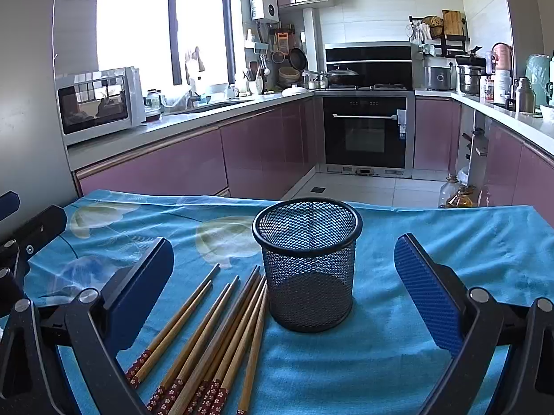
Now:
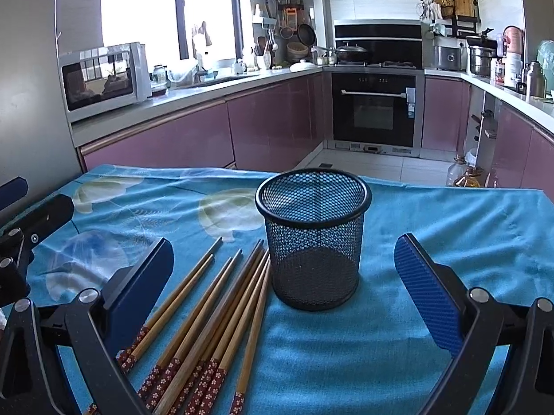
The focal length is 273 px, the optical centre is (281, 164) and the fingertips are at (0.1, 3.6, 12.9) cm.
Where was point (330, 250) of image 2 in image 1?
[324, 275]
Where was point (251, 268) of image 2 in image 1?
[249, 293]
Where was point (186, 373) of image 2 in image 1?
[189, 393]
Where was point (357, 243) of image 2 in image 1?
[350, 268]
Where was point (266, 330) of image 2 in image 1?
[265, 352]
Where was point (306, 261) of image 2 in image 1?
[302, 287]
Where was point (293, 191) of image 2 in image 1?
[288, 220]
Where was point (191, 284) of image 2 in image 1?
[191, 309]
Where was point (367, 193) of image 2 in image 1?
[358, 222]
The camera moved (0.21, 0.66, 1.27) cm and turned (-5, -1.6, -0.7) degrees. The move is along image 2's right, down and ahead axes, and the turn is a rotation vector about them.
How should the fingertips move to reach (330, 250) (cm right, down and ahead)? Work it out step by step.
In image 1: (324, 275)
Lens distortion: small
With the camera's turn undone = (324, 275) rotated by (5, 1.6, 0.7) degrees = (329, 249)
Shift in x = 329 − 330 = -1 px, too small to triangulate
Estimated depth ≈ 19.0 cm
Right of the camera ≈ 3.5 cm
Down from the camera ≈ 6.3 cm
From the fingertips = (right, down, depth) − fingertips = (3.5, 6.3, 19.0) − (0.1, 3.6, 12.9) = (3.4, 2.7, 6.1) cm
Between the fingers? no
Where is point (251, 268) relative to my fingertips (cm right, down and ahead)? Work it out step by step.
In image 1: (249, 293)
Lens distortion: too large to triangulate
Estimated depth ≈ 26.8 cm
Right of the camera ≈ -3.1 cm
Down from the camera ≈ 10.9 cm
From the fingertips = (right, down, depth) − fingertips = (-3.1, 10.9, 26.8) − (0.1, 3.6, 12.9) = (-3.2, 7.3, 13.9) cm
Between the fingers? no
